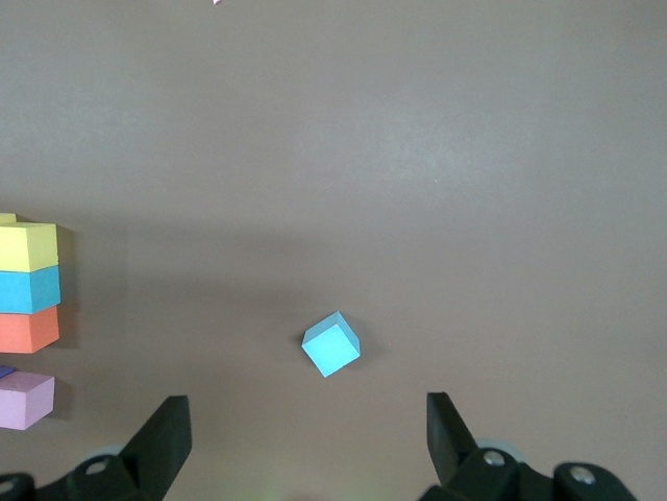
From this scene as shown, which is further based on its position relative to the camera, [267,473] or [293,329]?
[267,473]

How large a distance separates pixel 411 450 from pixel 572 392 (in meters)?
0.274

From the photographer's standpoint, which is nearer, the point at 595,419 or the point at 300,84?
the point at 300,84

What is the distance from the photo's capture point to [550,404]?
641mm

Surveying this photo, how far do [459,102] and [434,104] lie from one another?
3.5cm

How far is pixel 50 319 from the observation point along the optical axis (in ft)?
2.031

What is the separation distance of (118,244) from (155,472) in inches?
22.54

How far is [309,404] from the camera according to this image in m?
0.654

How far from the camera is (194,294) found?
625 mm

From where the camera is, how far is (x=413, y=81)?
0.564 meters

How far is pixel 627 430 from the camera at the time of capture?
2.114 ft

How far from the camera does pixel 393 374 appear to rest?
2.099 ft

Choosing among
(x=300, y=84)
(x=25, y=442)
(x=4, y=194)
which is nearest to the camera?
(x=300, y=84)

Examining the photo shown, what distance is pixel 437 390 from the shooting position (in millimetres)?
642

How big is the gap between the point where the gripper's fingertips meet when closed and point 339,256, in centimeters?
44.9

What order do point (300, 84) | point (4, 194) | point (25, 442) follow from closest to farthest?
point (300, 84) < point (4, 194) < point (25, 442)

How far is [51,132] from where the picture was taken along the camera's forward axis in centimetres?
58.8

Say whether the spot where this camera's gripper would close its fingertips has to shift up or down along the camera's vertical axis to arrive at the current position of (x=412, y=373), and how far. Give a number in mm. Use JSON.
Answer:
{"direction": "down", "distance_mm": 132}

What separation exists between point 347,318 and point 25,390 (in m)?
0.502

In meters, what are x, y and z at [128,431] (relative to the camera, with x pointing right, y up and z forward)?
(-0.346, -0.299, 0.667)

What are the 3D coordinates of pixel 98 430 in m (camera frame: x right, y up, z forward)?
(-0.398, -0.298, 0.669)

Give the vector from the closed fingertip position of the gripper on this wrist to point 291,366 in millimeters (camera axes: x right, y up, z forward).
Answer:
(-61, -123, 479)

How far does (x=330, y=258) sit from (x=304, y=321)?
109mm

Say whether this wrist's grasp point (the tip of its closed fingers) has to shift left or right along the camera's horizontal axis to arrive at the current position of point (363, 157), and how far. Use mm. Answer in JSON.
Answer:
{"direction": "right", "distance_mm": 50}

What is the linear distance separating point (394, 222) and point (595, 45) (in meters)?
0.365

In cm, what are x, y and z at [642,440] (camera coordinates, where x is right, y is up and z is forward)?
(49.5, -30.5, 64.7)

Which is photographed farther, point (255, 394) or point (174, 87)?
point (255, 394)
